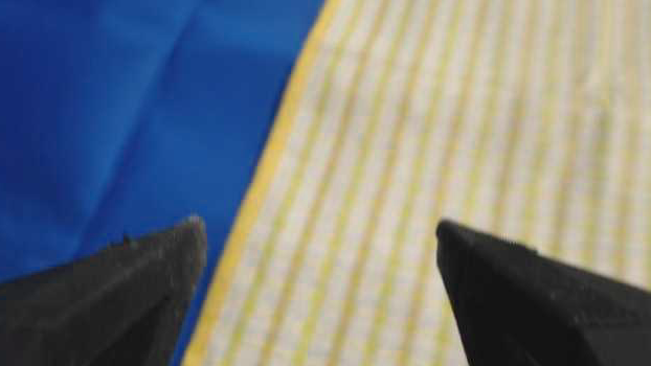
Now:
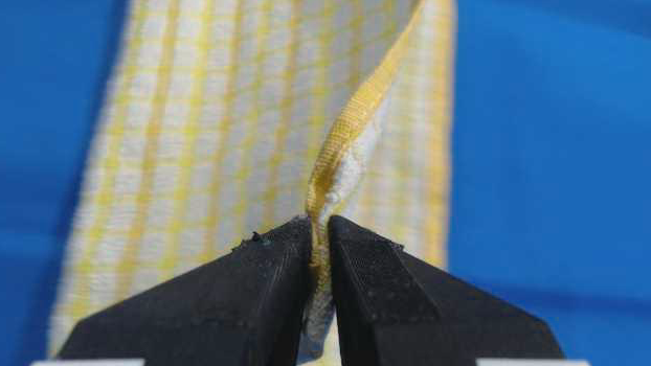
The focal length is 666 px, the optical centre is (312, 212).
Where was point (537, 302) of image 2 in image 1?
out of view
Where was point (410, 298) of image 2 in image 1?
on the gripper
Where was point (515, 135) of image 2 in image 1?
out of view
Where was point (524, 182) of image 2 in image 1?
out of view
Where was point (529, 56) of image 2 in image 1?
out of view
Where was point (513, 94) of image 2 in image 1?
out of view
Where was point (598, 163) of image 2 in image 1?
out of view
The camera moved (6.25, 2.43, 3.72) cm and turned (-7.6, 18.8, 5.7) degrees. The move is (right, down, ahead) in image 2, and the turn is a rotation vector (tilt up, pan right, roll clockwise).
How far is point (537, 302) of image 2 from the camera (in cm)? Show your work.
Same point in image 1: out of view, so can't triangulate
Depth by eye: about 26.2 cm
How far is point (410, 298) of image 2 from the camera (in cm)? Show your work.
Same point in image 1: it moves with the camera, so can't triangulate
Depth by eye: about 9.1 cm
